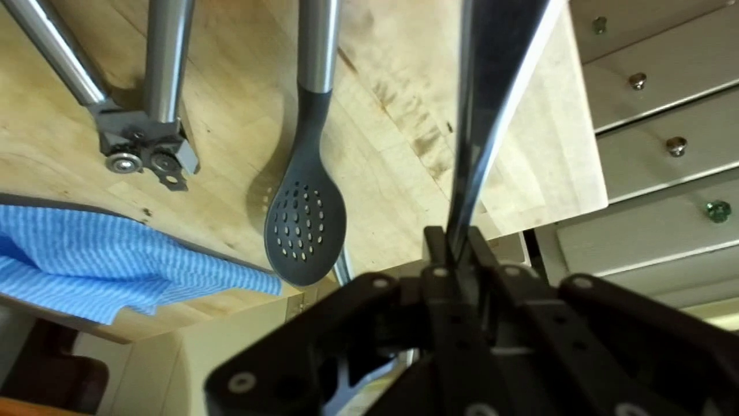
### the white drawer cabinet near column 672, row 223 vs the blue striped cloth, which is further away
the white drawer cabinet

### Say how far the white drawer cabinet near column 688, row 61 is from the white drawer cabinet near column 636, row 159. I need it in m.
0.244 m

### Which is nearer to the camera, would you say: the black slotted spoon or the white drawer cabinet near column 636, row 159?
the black slotted spoon

